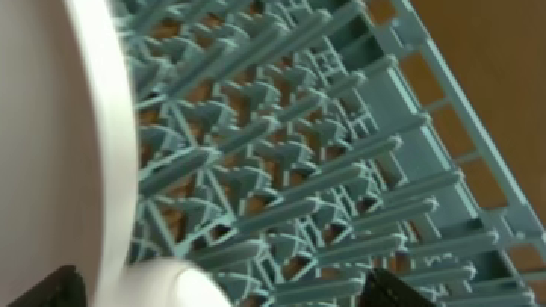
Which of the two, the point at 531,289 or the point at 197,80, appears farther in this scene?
the point at 531,289

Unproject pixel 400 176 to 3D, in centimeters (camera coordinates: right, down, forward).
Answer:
(11.5, 2.0, 46.9)

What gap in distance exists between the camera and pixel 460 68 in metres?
0.543

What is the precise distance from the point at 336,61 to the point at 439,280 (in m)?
0.210

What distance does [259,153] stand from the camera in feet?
1.260

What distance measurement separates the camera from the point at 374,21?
1.467ft

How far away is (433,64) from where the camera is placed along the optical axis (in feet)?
1.403

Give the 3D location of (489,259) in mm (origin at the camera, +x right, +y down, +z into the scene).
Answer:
(189, 92, 462)

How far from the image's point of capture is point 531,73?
1.652 feet

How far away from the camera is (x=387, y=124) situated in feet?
1.516

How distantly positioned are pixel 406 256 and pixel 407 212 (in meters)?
0.068

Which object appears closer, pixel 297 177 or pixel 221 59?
pixel 221 59

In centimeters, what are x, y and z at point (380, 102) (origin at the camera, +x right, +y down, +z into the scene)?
(9.7, -4.8, 46.2)

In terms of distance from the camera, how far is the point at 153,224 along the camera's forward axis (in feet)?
1.002

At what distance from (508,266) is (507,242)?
23mm

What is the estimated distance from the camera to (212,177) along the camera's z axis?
13.54 inches

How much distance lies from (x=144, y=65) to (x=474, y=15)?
0.361 metres

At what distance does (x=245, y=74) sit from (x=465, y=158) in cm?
20.2

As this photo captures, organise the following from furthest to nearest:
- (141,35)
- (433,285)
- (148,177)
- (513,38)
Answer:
1. (513,38)
2. (433,285)
3. (141,35)
4. (148,177)

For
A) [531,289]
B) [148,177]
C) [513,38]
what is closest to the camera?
[148,177]

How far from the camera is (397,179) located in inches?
18.50

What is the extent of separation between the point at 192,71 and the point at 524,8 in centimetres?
34.0
